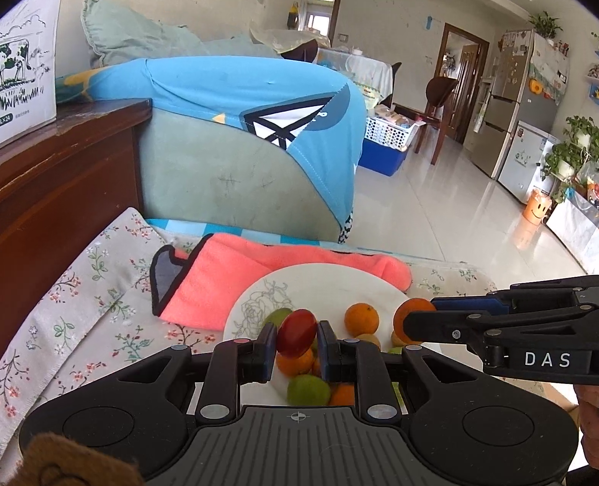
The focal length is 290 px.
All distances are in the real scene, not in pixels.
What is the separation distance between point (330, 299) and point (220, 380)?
0.224m

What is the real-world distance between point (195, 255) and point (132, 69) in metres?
0.301

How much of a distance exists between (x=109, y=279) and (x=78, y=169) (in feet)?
0.417

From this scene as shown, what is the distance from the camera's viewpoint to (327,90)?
30.6 cm

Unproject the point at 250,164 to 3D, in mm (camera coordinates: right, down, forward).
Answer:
(-64, -105, 365)

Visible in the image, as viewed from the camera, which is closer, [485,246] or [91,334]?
[91,334]

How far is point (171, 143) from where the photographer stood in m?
0.357

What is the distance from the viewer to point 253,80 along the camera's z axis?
30.4cm

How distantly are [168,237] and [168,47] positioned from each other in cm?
61.6

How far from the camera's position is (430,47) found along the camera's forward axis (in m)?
3.429

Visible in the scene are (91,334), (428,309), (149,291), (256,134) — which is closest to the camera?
(428,309)

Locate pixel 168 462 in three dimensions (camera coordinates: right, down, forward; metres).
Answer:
(-0.026, 0.043, 0.039)

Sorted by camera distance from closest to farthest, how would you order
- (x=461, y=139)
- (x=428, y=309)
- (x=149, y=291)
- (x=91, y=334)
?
(x=428, y=309) → (x=91, y=334) → (x=149, y=291) → (x=461, y=139)

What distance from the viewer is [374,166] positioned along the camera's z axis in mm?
1732

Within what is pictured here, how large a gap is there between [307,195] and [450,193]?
67.86 inches

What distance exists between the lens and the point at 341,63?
199.9cm

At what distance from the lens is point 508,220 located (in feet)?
5.422

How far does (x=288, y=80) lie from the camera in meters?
0.303

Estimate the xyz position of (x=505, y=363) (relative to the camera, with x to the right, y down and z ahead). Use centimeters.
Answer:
(8.5, 4.8, 8.7)

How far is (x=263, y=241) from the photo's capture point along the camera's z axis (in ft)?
1.288

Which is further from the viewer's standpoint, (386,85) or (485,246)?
(386,85)

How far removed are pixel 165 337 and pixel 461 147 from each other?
14.599 feet

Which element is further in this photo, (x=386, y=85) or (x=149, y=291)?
(x=386, y=85)
